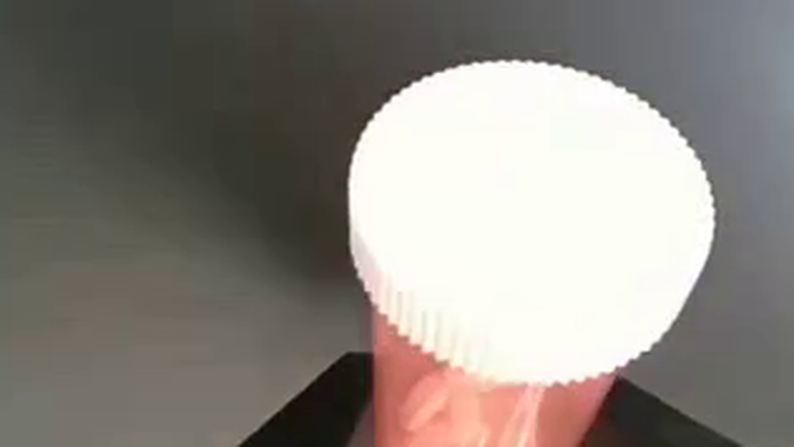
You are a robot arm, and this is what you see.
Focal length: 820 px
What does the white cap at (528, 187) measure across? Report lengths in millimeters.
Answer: Approximately 28 millimeters.
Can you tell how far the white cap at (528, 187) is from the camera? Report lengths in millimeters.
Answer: The camera is 63 millimeters from the white cap at (528, 187).
